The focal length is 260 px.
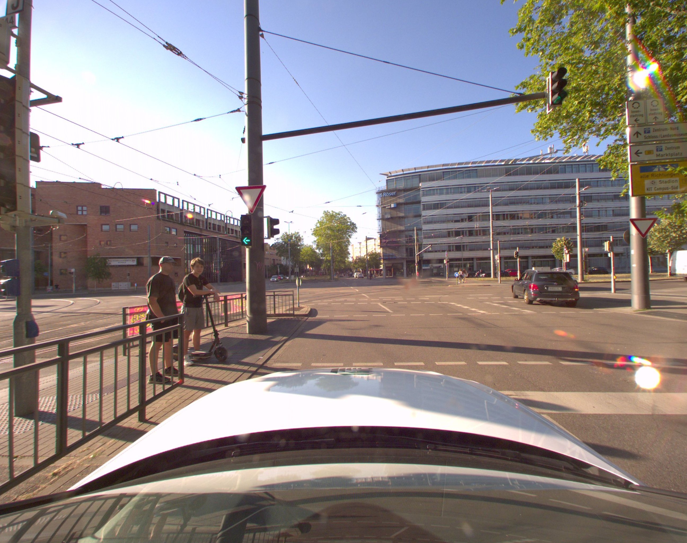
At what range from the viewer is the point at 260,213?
7.01 meters

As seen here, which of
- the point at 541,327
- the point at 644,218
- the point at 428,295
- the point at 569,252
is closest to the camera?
the point at 541,327

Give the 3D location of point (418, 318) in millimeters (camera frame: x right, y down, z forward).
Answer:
(2358, 1614, 8679)

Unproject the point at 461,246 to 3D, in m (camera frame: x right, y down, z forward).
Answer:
(25.52, -5.24, 58.03)

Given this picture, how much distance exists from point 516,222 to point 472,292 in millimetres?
49534

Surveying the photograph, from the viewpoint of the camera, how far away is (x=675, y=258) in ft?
71.5

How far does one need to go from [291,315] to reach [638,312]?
12.4m

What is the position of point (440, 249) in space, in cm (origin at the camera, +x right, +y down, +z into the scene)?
(2115, -450, 5866)

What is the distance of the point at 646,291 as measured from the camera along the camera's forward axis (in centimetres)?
1524

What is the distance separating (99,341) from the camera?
6.85 meters

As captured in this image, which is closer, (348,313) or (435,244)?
(348,313)

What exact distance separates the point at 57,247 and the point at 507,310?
247 ft

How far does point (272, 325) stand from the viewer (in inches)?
313

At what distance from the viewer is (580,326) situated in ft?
23.6

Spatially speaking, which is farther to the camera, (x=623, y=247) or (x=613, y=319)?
(x=623, y=247)

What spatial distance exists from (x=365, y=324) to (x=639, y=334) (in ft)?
21.8

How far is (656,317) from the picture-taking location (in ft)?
26.9

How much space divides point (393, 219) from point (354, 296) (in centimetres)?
4864

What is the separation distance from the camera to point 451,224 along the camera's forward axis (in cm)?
5830

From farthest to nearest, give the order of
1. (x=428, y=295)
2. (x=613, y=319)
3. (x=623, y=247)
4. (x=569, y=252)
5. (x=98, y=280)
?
(x=623, y=247), (x=98, y=280), (x=569, y=252), (x=428, y=295), (x=613, y=319)

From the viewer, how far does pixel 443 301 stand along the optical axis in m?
13.7

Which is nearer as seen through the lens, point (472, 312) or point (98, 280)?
point (472, 312)

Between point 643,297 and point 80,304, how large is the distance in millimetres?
33902
